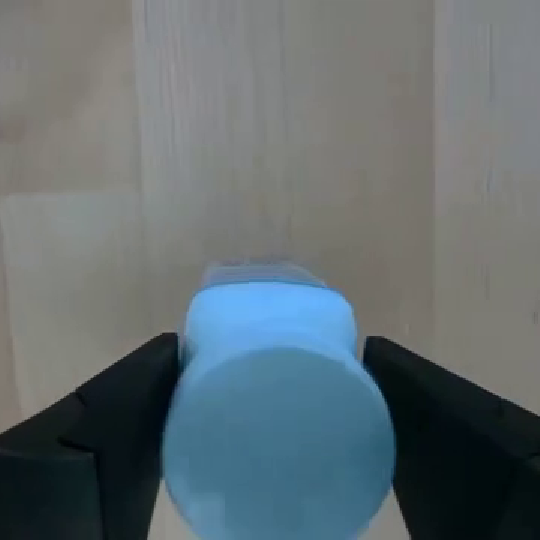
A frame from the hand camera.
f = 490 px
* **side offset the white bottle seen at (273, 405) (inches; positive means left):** 0.1
